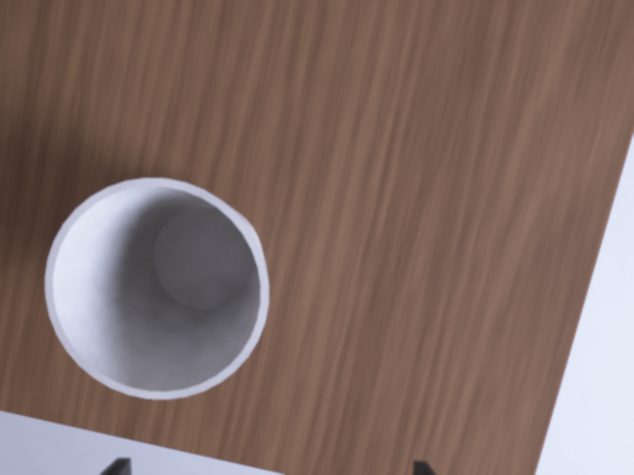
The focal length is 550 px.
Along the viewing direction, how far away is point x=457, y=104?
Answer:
about 10.6 in
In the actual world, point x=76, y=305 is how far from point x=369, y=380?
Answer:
about 5.9 in
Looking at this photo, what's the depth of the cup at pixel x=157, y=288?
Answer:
about 10.8 in
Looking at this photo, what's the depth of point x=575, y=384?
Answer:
about 43.8 in
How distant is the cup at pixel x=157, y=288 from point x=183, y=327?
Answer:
about 1.1 in
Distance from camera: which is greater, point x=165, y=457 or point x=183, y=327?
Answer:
point x=165, y=457
